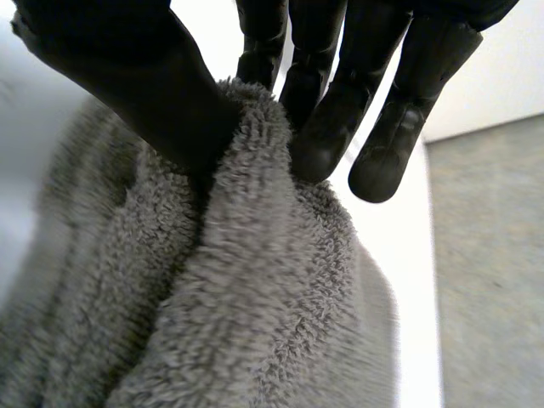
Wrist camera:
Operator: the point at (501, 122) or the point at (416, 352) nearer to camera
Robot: The point at (416, 352).
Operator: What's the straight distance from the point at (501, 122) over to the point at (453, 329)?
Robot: Approx. 46 cm.
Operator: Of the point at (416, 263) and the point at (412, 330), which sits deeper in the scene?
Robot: The point at (416, 263).
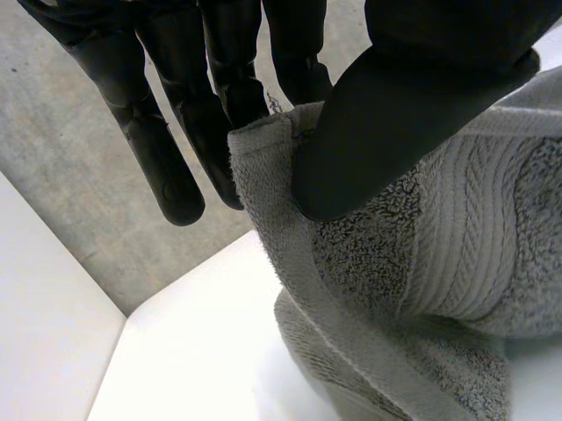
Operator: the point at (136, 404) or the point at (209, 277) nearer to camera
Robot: The point at (136, 404).
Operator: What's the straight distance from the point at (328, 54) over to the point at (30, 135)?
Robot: Approx. 58 cm.
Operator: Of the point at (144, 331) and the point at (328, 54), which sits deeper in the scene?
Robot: The point at (328, 54).
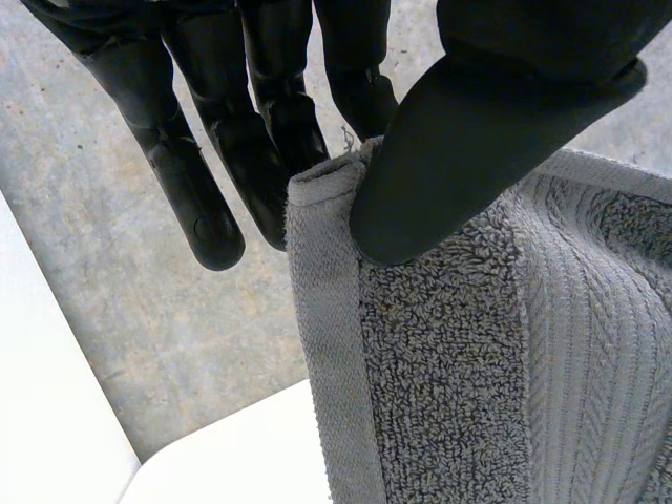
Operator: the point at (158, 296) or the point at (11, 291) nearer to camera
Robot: The point at (11, 291).
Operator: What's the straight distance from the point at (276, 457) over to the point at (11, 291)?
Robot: Approx. 40 cm.
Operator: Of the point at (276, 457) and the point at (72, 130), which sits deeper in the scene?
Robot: The point at (72, 130).
